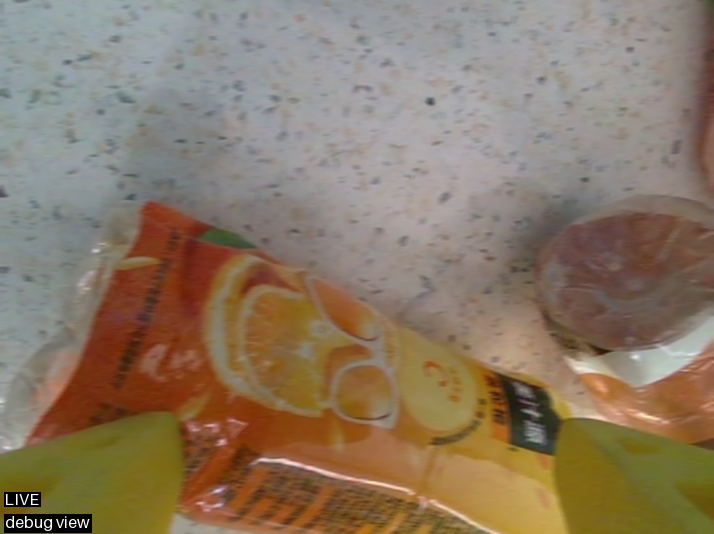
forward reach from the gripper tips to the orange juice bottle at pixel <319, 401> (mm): 12
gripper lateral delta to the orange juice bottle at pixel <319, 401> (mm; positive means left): 9
